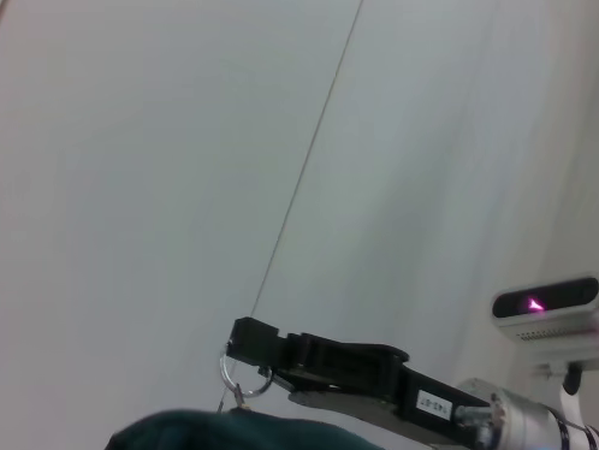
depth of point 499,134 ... 1.24m
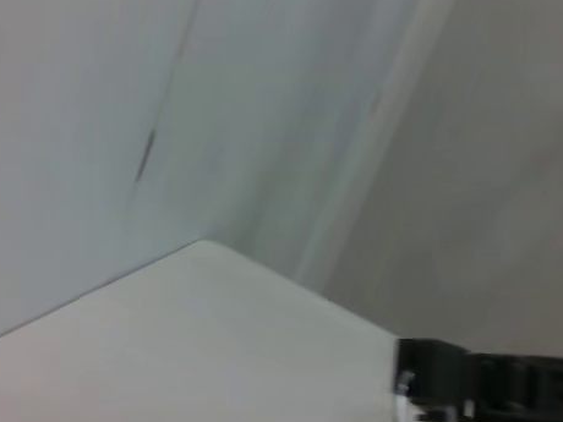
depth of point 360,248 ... 1.71m
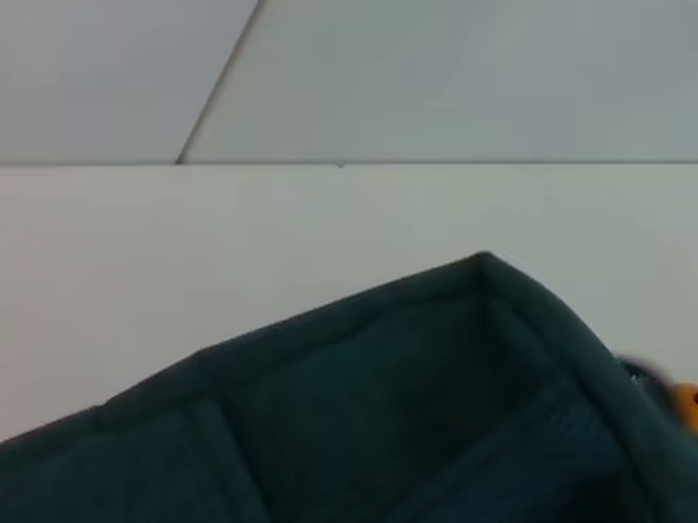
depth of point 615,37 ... 0.60m
